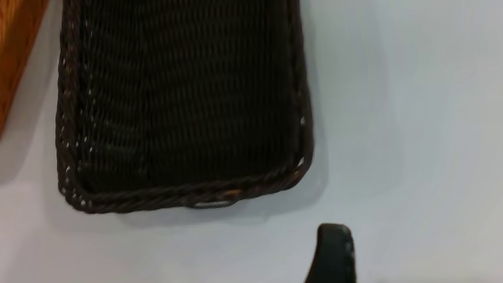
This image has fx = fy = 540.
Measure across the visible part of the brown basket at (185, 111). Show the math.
Physical size: about 20.9 cm
Edges: (60, 57), (302, 43)
Size in pixels = sqrt((302 - 60)^2 + (57 - 43)^2) = 242 px
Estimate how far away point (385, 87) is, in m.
0.52
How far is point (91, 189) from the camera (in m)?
0.43
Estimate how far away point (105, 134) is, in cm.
47.9
